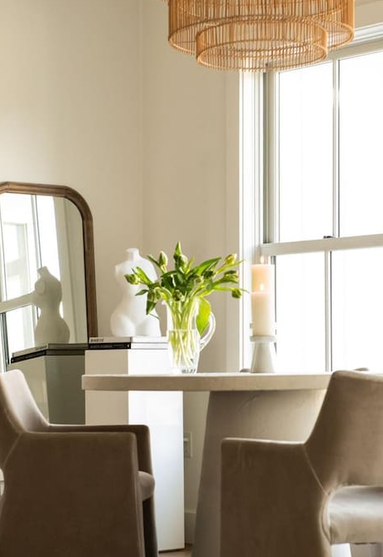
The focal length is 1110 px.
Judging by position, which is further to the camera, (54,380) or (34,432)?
(54,380)

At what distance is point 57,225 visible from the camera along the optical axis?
5683mm

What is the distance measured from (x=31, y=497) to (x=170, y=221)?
8.65 ft

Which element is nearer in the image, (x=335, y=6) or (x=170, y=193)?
(x=335, y=6)

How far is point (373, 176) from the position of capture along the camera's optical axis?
4982 millimetres

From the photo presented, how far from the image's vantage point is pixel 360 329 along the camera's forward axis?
500cm

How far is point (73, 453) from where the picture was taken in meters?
3.43

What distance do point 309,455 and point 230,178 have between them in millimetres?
2874

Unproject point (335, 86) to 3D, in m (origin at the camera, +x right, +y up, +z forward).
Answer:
(0.67, 0.89, 5.19)

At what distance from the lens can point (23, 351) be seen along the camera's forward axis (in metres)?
5.43

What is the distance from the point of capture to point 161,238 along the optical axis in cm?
591

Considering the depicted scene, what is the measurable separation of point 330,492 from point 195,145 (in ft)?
10.7

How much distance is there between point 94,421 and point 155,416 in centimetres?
29

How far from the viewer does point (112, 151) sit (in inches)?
234

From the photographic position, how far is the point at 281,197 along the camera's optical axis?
5.44m

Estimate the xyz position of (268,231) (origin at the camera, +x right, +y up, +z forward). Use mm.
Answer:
(378, 229, 5469)

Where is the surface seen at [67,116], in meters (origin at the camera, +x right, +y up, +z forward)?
(-0.64, 0.84, 5.78)

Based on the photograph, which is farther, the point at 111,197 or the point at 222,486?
the point at 111,197

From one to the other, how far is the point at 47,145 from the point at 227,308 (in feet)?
4.10

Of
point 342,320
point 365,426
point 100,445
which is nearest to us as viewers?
point 365,426

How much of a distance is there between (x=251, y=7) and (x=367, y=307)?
181cm

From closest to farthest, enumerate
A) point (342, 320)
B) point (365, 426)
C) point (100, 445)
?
point (365, 426) → point (100, 445) → point (342, 320)

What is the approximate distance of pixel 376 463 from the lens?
2741mm
